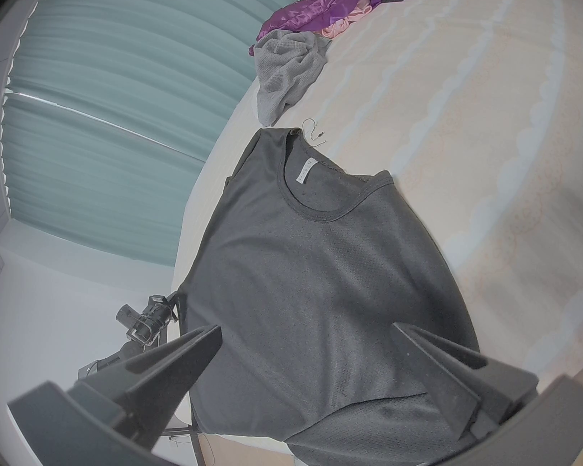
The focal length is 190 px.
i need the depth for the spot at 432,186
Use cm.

10.3 centimeters.

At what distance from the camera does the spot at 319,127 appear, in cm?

22.2 centimeters.

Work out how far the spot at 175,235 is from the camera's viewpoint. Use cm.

210.6 centimeters.

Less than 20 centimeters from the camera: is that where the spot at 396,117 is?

Yes.

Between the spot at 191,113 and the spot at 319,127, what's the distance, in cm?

157.6 centimeters.

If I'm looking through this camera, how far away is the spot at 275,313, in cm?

18.6 centimeters.

